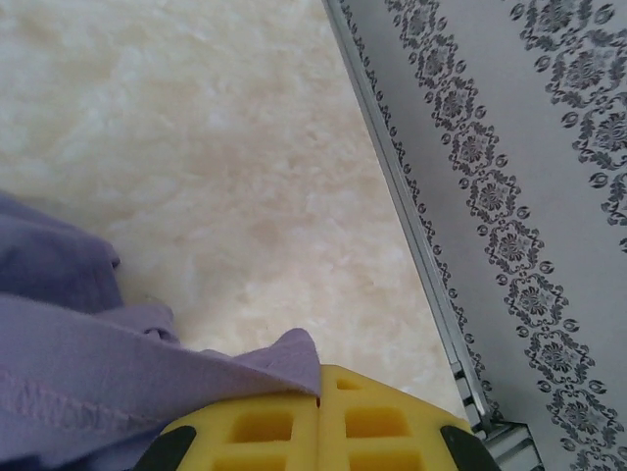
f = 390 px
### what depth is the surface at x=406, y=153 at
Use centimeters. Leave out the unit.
53.2

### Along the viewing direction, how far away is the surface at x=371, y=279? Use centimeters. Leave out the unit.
41.7

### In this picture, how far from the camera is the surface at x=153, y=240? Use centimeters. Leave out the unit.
34.2

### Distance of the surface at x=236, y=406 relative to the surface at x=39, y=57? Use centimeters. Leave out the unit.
42.0

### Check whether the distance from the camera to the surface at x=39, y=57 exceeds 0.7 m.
No

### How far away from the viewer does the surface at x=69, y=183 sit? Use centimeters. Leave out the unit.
33.0

